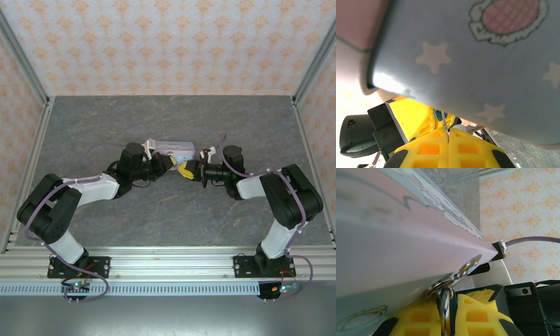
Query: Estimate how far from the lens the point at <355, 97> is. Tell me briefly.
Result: It's about 69.9 centimeters away.
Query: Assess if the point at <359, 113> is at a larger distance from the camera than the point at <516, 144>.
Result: yep
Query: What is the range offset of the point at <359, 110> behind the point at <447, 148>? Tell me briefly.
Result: The point at <359, 110> sits 64.8 centimeters further back.
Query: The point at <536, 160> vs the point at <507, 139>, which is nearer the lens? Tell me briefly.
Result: The point at <536, 160>, I think.
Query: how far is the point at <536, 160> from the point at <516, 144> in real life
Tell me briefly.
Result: Just about 5.4 centimeters.
